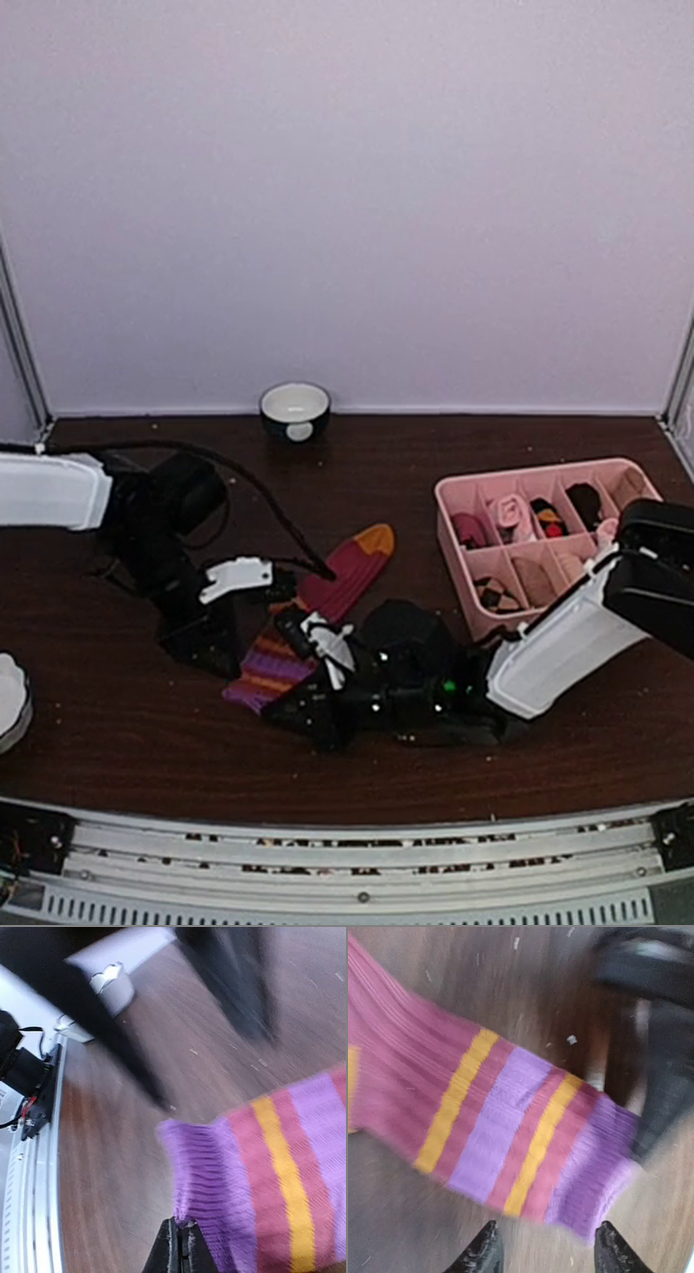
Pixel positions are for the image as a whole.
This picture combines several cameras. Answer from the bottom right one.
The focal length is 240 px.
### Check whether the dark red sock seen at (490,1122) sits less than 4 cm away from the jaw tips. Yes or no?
no

